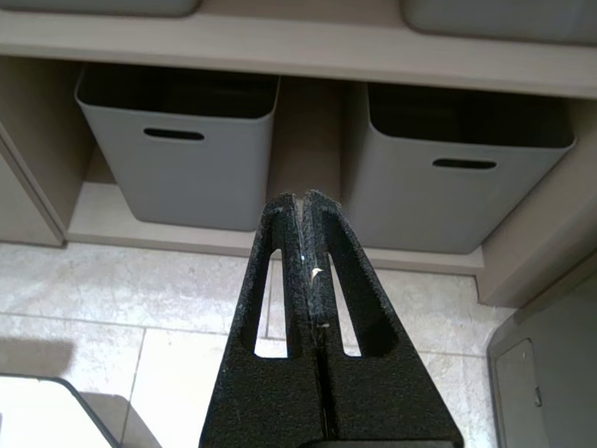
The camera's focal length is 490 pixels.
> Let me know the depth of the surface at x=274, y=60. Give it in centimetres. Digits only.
50.3
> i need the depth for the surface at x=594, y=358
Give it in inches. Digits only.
22.2
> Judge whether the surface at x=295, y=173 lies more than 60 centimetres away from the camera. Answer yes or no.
Yes
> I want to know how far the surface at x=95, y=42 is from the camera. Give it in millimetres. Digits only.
498
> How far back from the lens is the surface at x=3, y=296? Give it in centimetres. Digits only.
80.1
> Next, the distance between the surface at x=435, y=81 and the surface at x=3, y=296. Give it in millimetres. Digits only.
757
